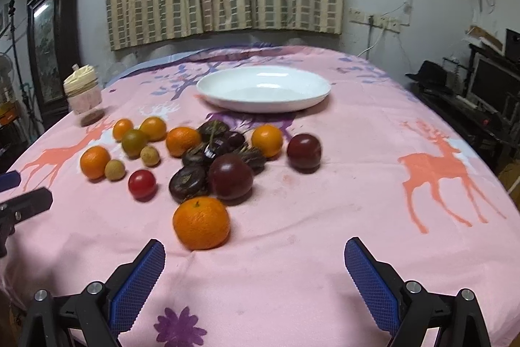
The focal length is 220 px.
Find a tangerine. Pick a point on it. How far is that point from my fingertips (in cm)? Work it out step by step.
Where the fingertips would meet: at (257, 239), depth ≈ 12.9 cm
Tangerine: at (200, 221), depth ≈ 15.0 cm
Forward = object depth - fingertip depth = 15.0 - 12.9 = 2.1 cm
Right of the fingertips ≈ -3.9 cm
Down from the fingertips ≈ -0.6 cm
Total distance = sqrt(forward^2 + right^2 + down^2) = sqrt(2.1^2 + (-3.9)^2 + (-0.6)^2) = 4.5 cm
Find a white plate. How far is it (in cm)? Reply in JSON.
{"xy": [255, 90], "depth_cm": 43.7}
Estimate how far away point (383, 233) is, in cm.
16.3
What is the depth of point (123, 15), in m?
0.956
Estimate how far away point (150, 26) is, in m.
1.044
